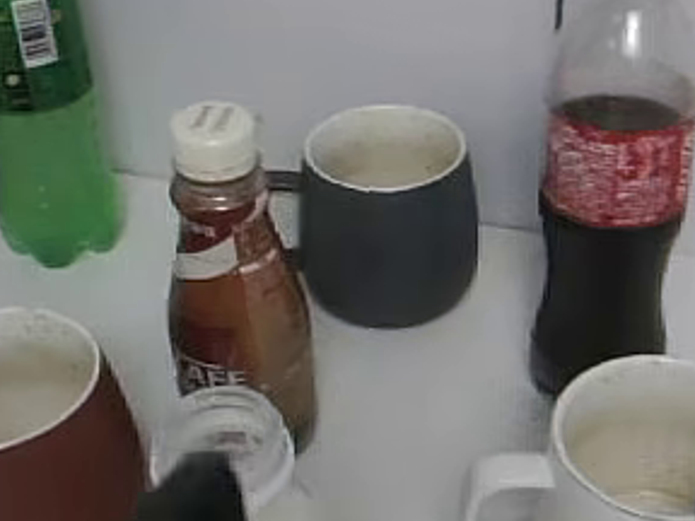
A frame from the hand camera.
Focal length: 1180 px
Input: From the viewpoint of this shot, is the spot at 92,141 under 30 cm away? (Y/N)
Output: N.
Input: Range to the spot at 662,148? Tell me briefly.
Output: Estimated at 43.3 cm.
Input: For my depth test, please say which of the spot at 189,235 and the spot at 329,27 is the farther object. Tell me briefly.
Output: My answer is the spot at 329,27.
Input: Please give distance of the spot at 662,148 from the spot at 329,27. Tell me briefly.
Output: Approximately 22.3 cm.
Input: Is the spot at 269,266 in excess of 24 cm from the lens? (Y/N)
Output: Y.
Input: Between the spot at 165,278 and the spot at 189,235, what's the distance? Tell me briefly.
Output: I get 17.1 cm.
